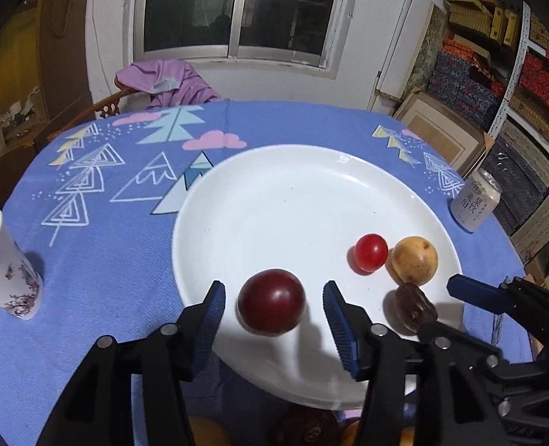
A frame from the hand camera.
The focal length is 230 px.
Of the spot at pixel (x=232, y=153) and the spot at pixel (x=364, y=135), the one with the larger depth is the spot at pixel (x=364, y=135).
The camera's distance to the spot at pixel (x=287, y=94) comes out to 1.129 m.
From the viewpoint of this photo, the spot at pixel (x=443, y=171) is 0.364 m away.
From the lens, the spot at pixel (x=430, y=173) is about 0.348 m away.
Between the spot at pixel (x=311, y=85) and the spot at pixel (x=186, y=104), the lens is nearest to the spot at pixel (x=186, y=104).
Between the spot at pixel (x=287, y=94) and the spot at pixel (x=443, y=171), the distance is 1.020 m.
